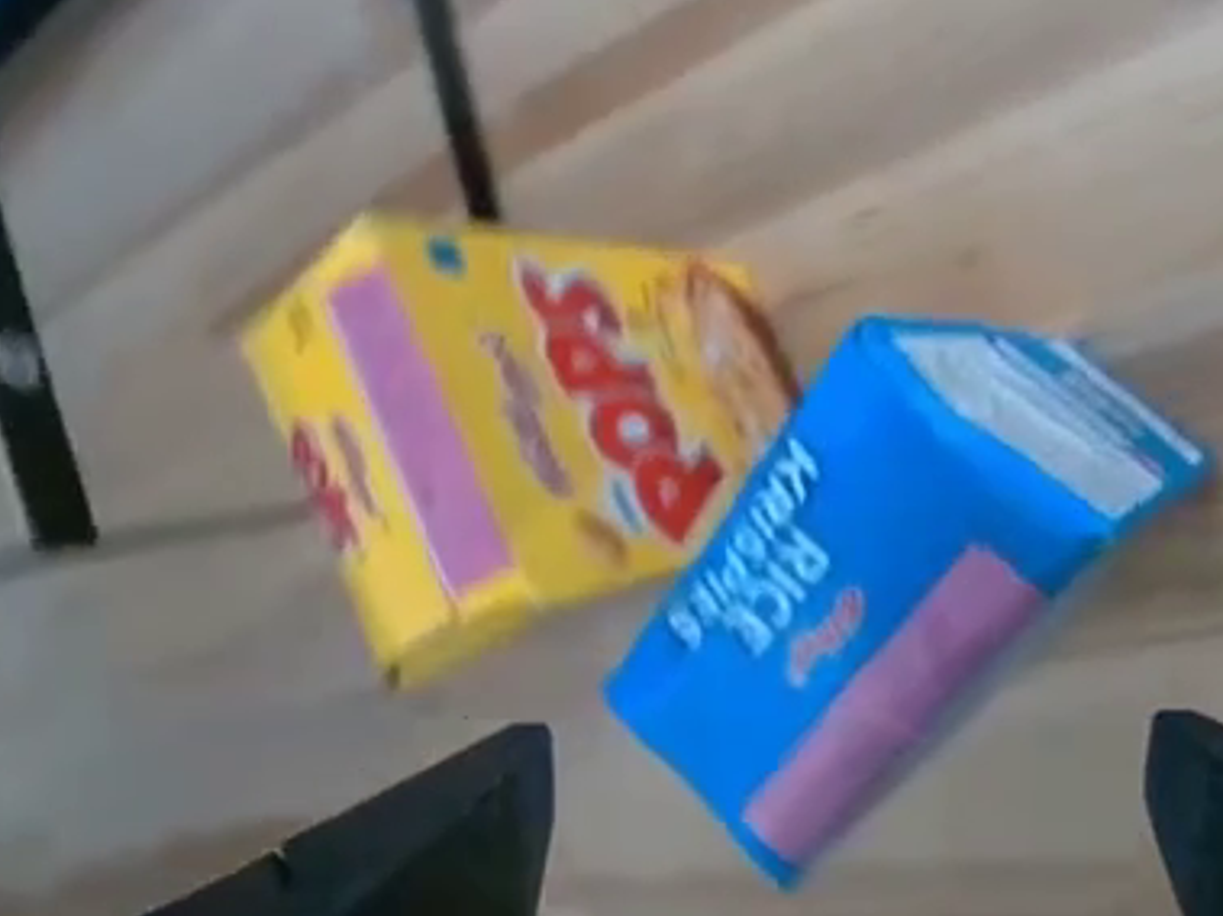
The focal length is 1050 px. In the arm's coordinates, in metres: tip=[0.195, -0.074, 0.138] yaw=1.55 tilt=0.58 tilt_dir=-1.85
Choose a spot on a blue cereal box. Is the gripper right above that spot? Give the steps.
Blue cereal box: pixel (966, 466)
Going straight down, the gripper lands at: (946, 684)
Error right in the image ≈ 0.000 m
Error up in the image ≈ 0.028 m
Image right, in the arm's axes = (cos(yaw), sin(yaw)) = (cos(1.55), sin(1.55)) = (0.021, 1.000)
Image up, in the arm's axes = (-sin(yaw), cos(yaw)) = (-1.000, 0.021)
Move = error right × image right + error up × image up = 0.000 × (0.021, 1.000) + 0.028 × (-1.000, 0.021) = (-0.028, 0.001) m
New position = tip + move = (0.195, -0.074) + (-0.028, 0.001) = (0.167, -0.073) m
Distance to move = √((-0.028)² + 0.001²) = 0.028 m
Lined up (within 0.02 m)? 0.028 ≥ 0.02, so no
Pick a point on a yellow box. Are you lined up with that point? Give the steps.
Yellow box: pixel (527, 385)
Going straight down, the gripper lands at: (946, 684)
Error right in the image ≈ -0.089 m
Error up in the image ≈ 0.035 m
Image right, in the arm's axes = (cos(yaw), sin(yaw)) = (cos(1.55), sin(1.55)) = (0.021, 1.000)
Image up, in the arm's axes = (-sin(yaw), cos(yaw)) = (-1.000, 0.021)
Move = error right × image right + error up × image up = -0.089 × (0.021, 1.000) + 0.035 × (-1.000, 0.021) = (-0.037, -0.088) m
New position = tip + move = (0.195, -0.074) + (-0.037, -0.088) = (0.158, -0.162) m
Distance to move = √((-0.037)² + (-0.088)²) = 0.095 m
Lined up (within 0.02 m)? 0.095 ≥ 0.02, so no
